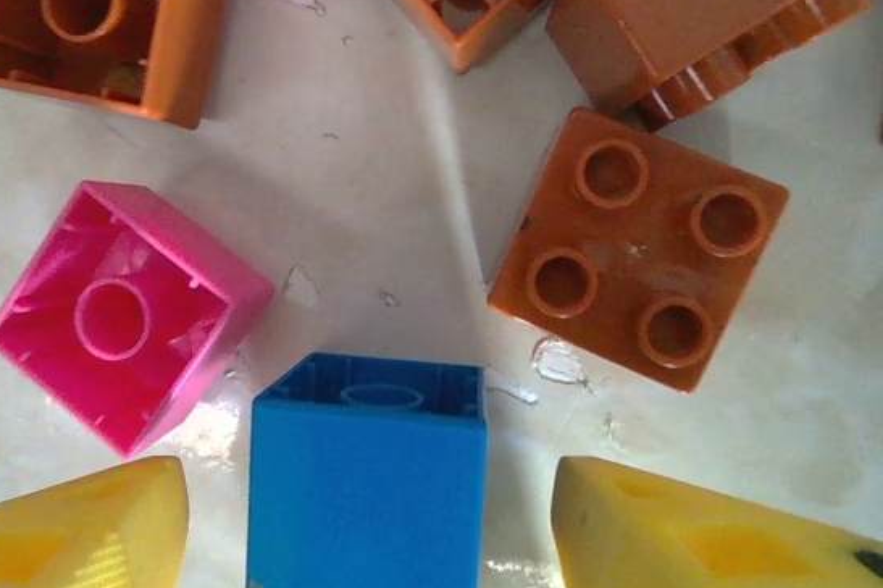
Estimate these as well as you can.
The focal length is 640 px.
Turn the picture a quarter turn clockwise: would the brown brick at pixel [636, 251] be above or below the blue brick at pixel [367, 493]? below
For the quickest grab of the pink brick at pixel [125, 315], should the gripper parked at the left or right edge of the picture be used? left
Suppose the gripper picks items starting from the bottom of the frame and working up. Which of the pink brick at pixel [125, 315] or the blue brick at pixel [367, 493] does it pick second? the pink brick
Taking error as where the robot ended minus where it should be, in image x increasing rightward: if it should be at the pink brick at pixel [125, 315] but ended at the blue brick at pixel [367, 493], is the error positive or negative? positive
